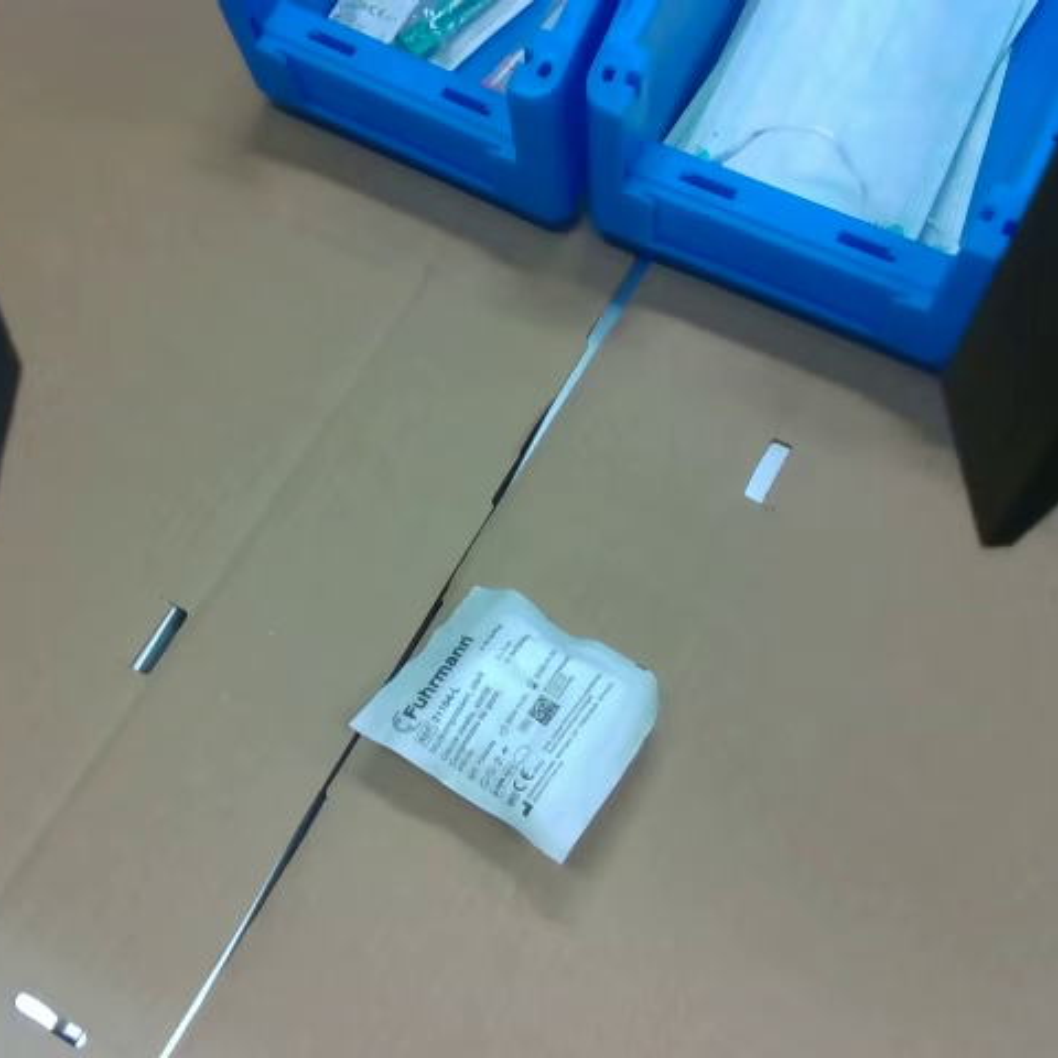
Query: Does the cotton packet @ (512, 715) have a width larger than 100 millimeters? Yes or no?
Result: No
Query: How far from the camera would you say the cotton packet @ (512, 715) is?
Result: 44.3 centimeters
